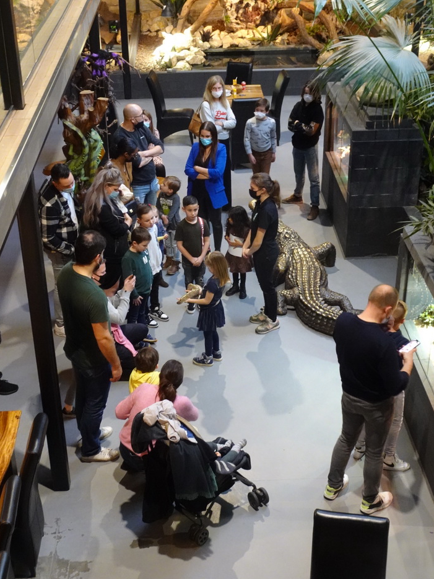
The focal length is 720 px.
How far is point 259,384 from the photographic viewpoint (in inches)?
229

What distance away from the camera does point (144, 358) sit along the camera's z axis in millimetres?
4443

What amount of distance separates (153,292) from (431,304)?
264cm

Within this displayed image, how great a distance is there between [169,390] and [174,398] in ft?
0.30

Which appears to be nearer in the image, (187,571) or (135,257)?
(187,571)

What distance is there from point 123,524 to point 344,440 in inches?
57.5

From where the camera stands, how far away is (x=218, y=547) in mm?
4324

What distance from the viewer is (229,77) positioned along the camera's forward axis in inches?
483

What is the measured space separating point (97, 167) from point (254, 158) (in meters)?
2.21

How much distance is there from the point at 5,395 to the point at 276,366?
2.19 metres

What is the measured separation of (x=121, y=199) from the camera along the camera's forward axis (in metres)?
6.12

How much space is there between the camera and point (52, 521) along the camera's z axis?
177 inches

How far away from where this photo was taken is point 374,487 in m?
4.51

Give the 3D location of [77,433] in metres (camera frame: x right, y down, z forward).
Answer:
(-1.00, 1.03, 5.22)

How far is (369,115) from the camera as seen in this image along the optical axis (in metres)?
7.24

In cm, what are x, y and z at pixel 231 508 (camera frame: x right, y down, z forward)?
(9, 139, 460)

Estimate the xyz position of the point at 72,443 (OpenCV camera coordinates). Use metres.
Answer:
(-1.02, 1.09, 5.13)

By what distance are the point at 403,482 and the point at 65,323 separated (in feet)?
8.03

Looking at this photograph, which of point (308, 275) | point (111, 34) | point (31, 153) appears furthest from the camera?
point (111, 34)

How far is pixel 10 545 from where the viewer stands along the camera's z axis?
3.98 m

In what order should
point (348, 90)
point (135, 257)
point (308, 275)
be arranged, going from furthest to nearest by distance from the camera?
point (348, 90) → point (308, 275) → point (135, 257)

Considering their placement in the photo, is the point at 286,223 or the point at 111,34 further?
the point at 111,34

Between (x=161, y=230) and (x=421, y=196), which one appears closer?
(x=161, y=230)
